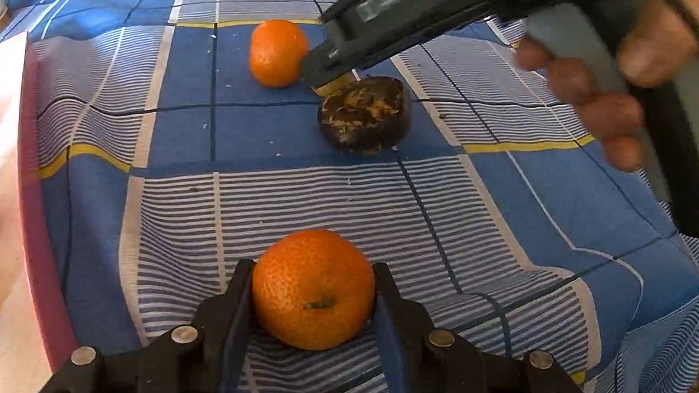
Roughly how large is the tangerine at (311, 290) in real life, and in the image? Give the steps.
Physical span ≈ 3.8 cm
Endpoints: (251, 290), (374, 290)
Span in the image = 374 − 251 = 123 px
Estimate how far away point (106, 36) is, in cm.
22.6
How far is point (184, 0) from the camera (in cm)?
28.2
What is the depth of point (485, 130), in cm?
20.6
